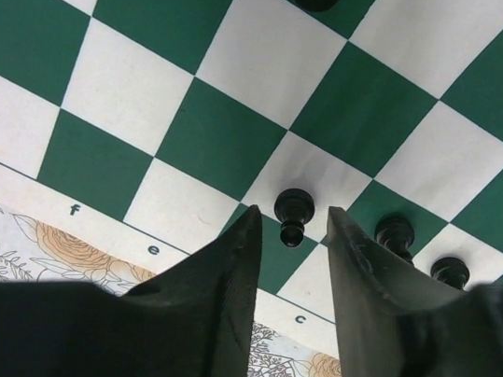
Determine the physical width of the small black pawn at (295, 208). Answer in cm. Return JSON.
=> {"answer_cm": 1.3}
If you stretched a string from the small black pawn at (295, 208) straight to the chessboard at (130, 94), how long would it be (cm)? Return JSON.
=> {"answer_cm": 7.2}
